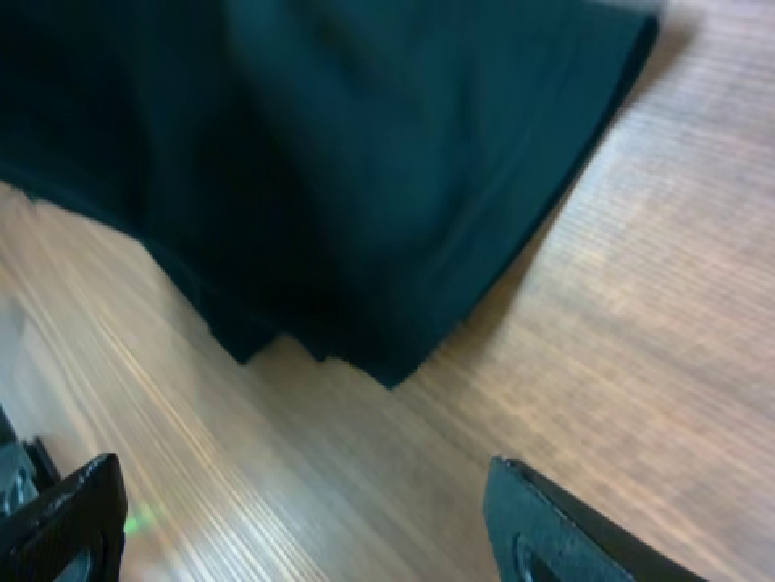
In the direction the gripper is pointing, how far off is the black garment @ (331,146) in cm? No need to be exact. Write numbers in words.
fifteen centimetres
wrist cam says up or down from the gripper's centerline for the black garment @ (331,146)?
up
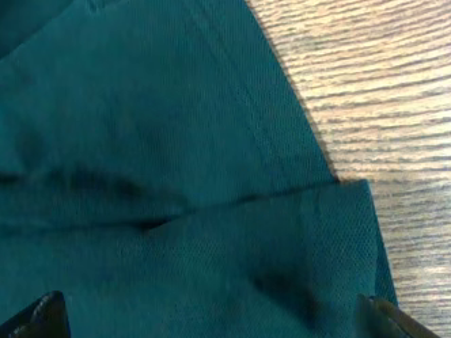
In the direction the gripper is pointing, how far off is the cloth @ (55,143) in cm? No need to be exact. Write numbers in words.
nine centimetres
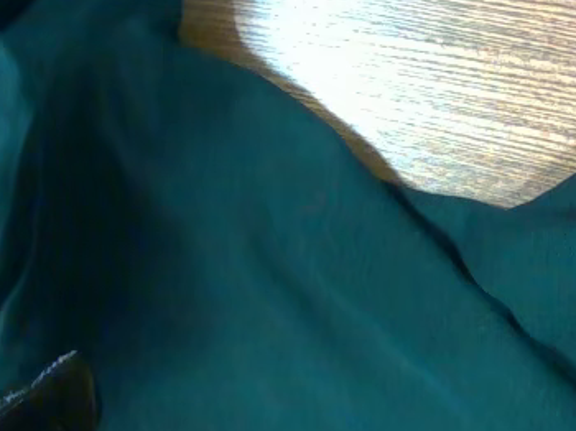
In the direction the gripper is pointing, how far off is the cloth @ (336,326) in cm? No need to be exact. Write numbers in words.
eleven centimetres
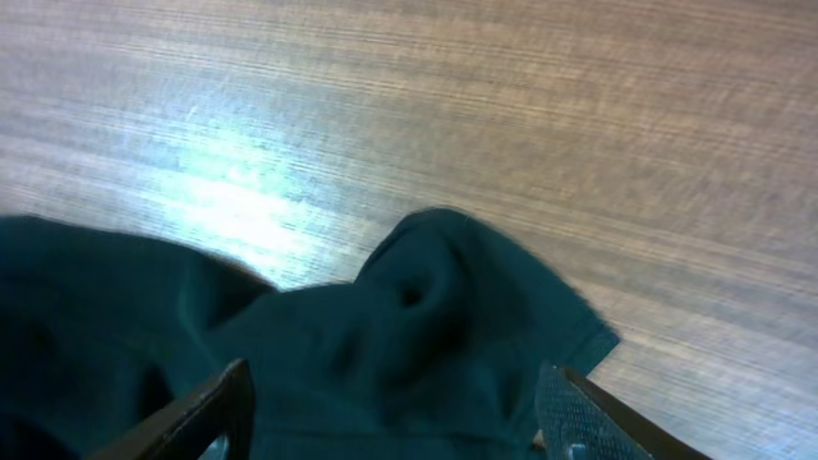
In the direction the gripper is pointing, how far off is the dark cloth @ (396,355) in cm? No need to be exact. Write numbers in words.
five centimetres
